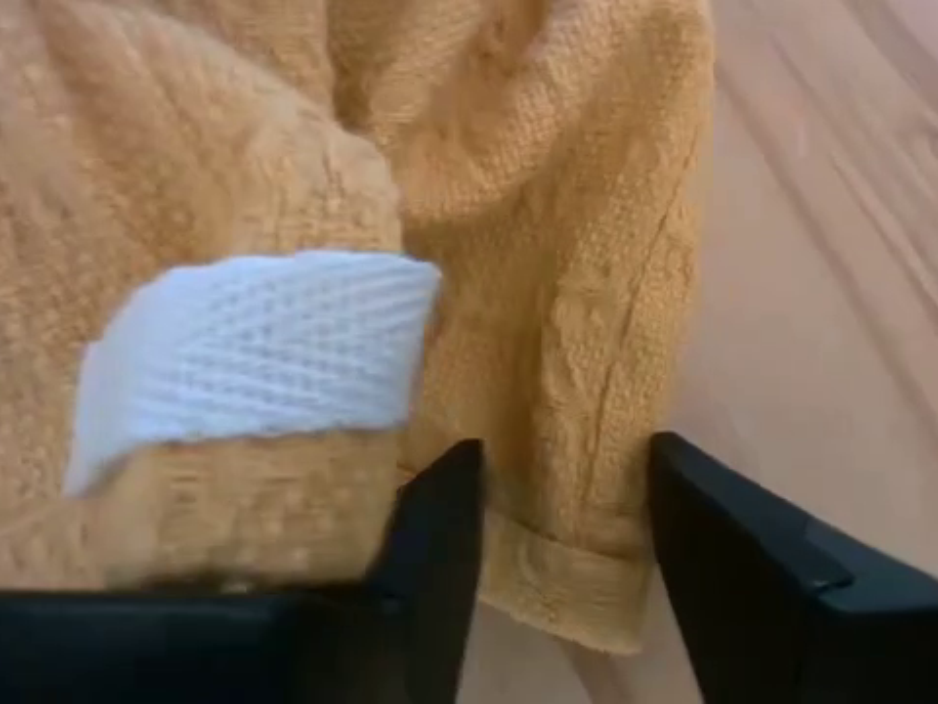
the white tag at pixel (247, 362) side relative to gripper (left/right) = Left.
